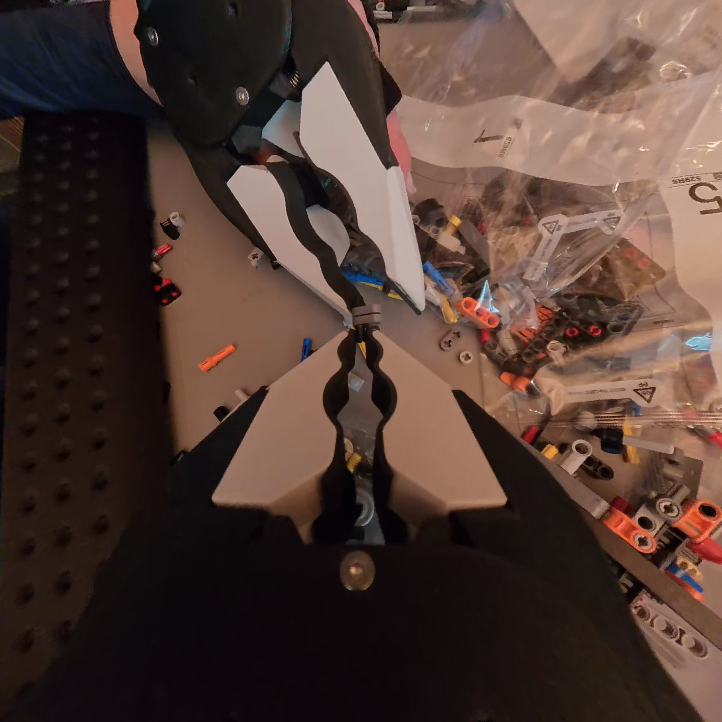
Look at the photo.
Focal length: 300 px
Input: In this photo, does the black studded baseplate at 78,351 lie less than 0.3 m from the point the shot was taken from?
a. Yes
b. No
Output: a.
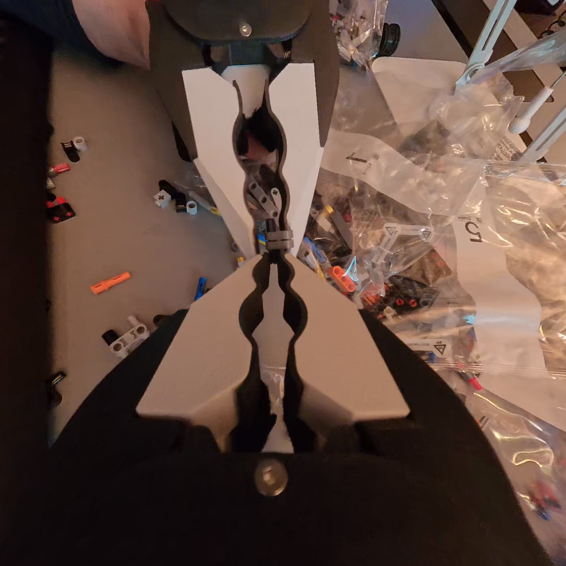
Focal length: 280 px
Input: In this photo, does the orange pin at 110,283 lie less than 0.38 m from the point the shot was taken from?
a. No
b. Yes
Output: b.
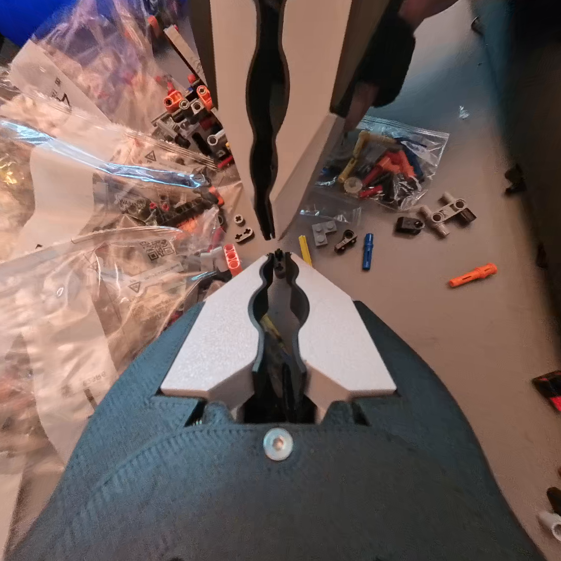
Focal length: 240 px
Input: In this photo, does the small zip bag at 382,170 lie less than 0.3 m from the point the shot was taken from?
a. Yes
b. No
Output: a.
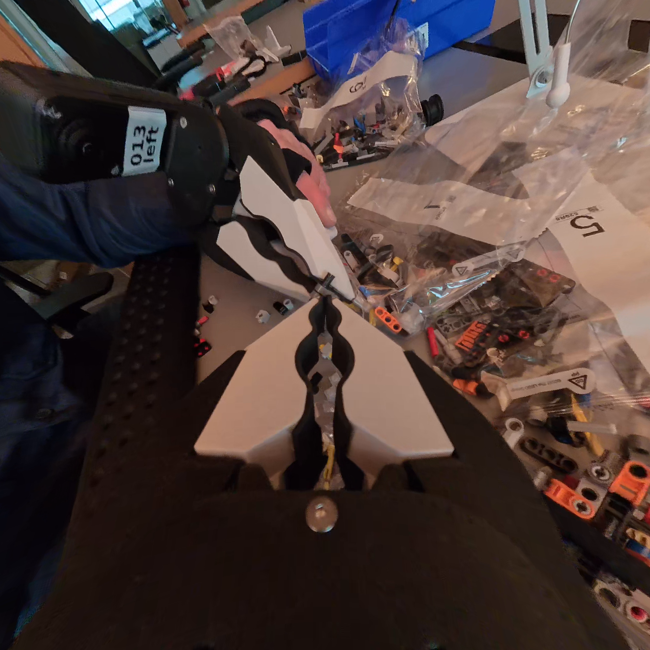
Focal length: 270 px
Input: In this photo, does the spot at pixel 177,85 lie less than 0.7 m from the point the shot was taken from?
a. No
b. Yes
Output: a.
